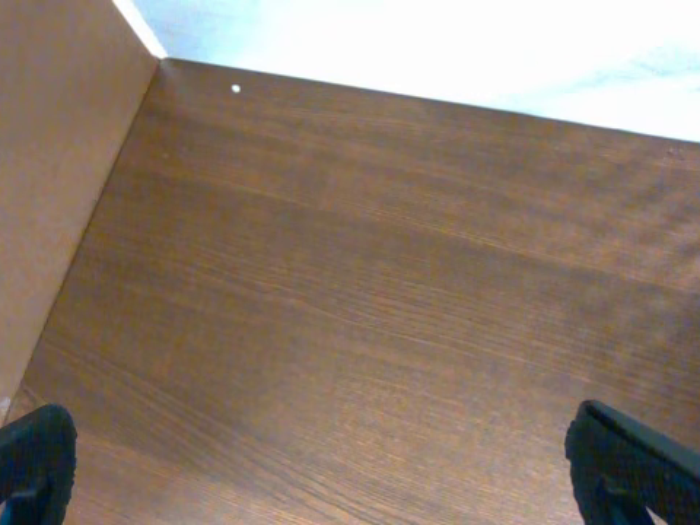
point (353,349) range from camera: 44 cm.
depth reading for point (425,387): 42 cm.
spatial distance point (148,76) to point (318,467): 48 cm.
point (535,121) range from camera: 48 cm.
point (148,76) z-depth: 56 cm.
